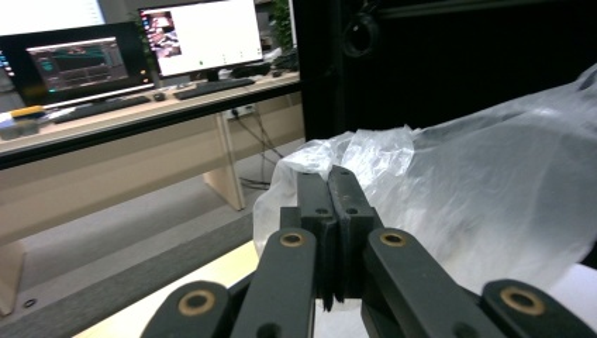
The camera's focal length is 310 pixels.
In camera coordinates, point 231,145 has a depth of 178 centimeters.
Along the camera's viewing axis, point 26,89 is 148 centimeters out.
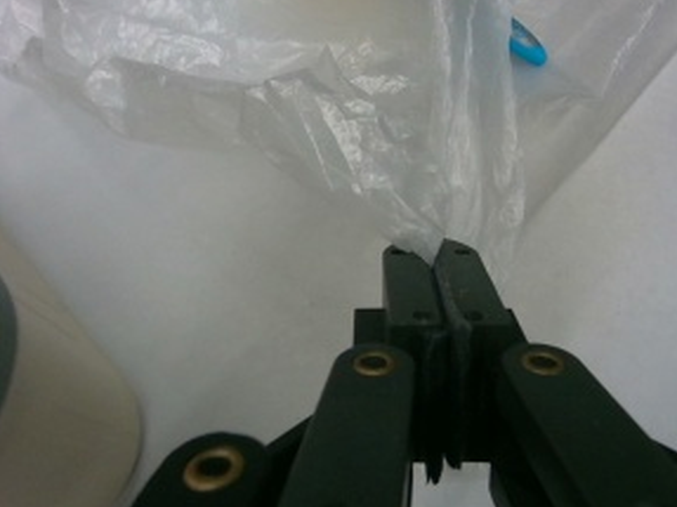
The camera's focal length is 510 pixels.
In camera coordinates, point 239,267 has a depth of 20 centimeters.
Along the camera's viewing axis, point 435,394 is 8 centimeters out.
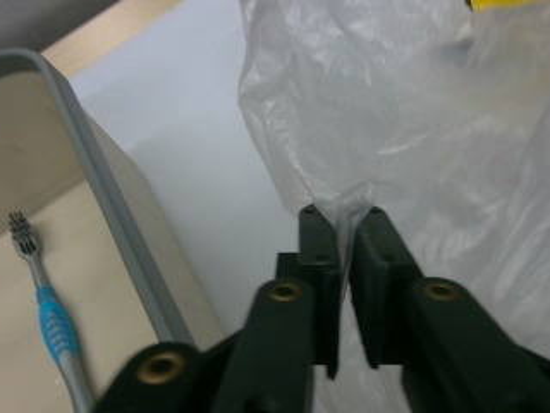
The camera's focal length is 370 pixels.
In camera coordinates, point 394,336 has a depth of 8 centimeters.
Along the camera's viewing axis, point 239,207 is 23 centimeters out.
